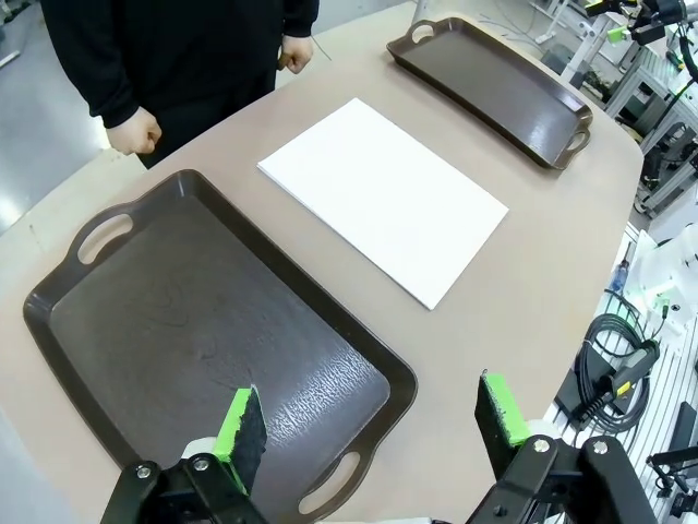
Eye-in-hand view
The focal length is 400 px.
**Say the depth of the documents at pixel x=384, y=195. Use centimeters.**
Around 52.8 centimeters

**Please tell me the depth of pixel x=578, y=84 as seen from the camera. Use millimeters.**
Around 2110 millimeters

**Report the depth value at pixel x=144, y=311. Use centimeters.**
Around 38.7 centimeters

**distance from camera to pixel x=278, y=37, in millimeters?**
Around 663 millimeters

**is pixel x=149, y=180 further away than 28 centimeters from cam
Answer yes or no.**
Yes

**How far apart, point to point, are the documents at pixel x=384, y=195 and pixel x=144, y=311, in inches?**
Around 13.2 inches

